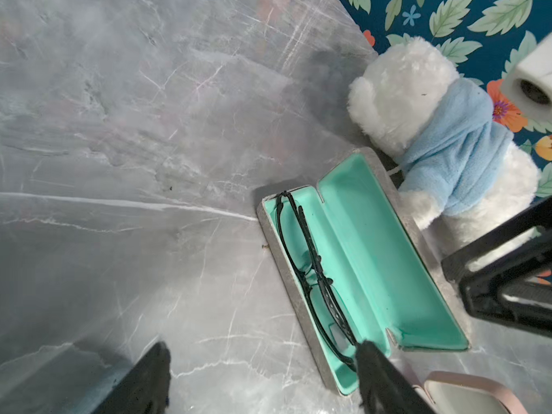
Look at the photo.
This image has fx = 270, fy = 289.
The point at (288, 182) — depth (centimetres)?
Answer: 28.3 cm
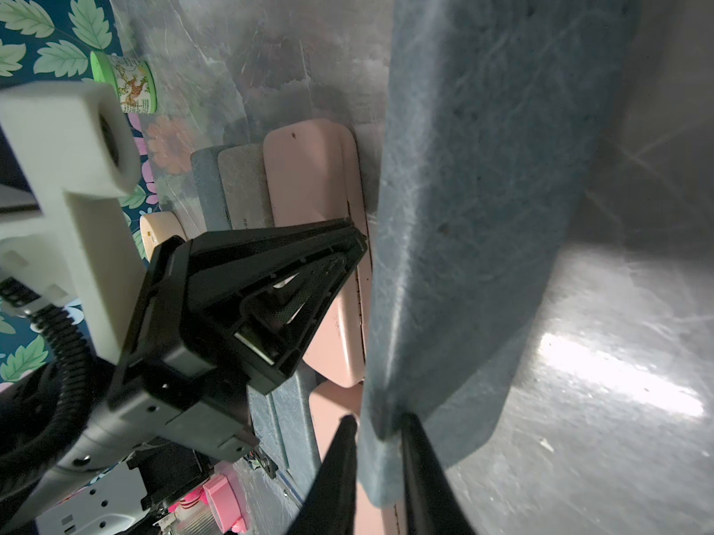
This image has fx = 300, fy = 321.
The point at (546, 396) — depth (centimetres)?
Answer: 14.0 cm
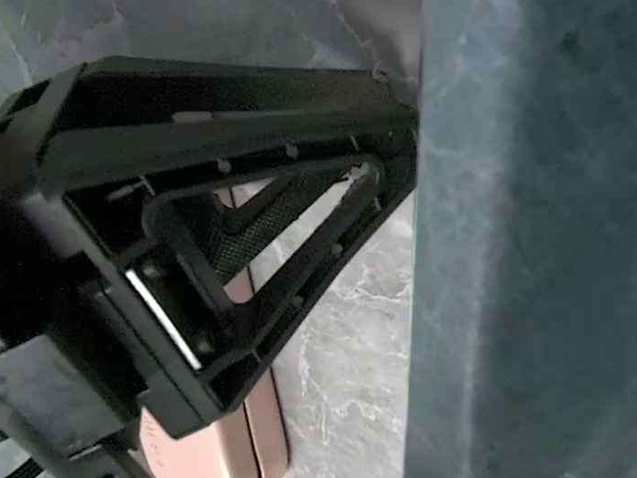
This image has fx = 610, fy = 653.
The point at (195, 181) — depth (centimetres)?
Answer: 13.6 cm
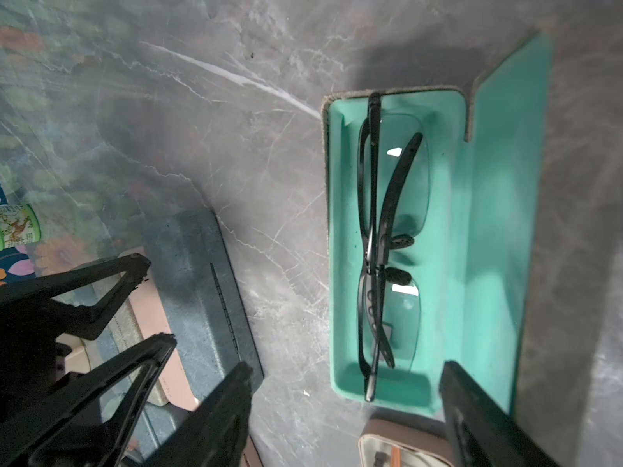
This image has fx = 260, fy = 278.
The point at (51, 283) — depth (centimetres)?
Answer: 19.7 cm
